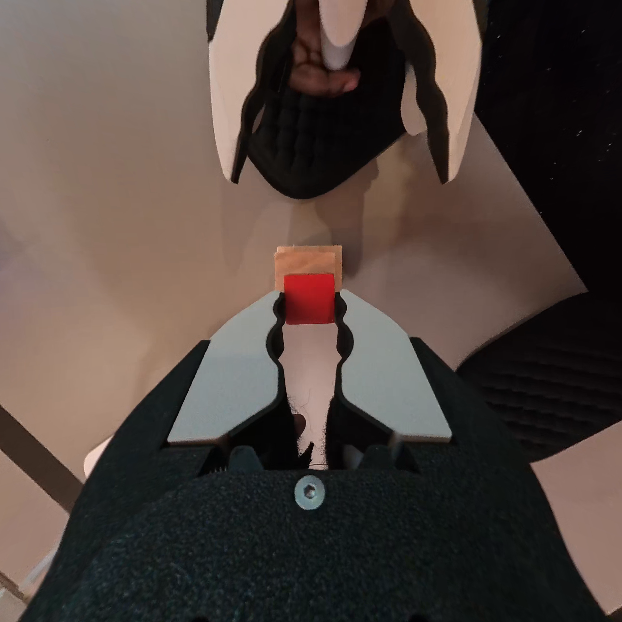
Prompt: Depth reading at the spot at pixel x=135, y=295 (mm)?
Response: It's 267 millimeters away.

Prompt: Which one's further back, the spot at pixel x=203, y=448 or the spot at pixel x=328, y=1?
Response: The spot at pixel x=328, y=1 is more distant.

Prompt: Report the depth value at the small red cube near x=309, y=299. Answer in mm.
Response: About 129 millimeters.

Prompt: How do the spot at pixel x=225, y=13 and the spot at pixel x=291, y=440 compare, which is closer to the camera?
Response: The spot at pixel x=225, y=13.

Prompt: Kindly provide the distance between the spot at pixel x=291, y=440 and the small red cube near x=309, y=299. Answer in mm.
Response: roughly 217 millimeters

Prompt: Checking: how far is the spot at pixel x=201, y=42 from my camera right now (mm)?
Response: About 221 millimeters from the camera.

